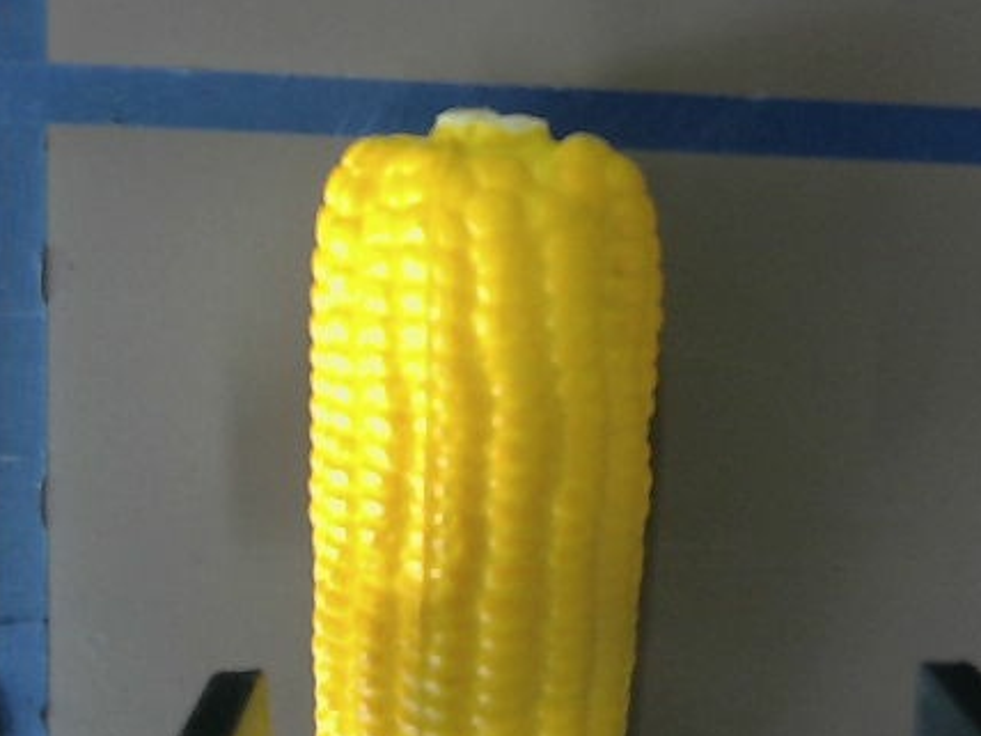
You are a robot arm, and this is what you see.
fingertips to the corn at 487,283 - 0.07m
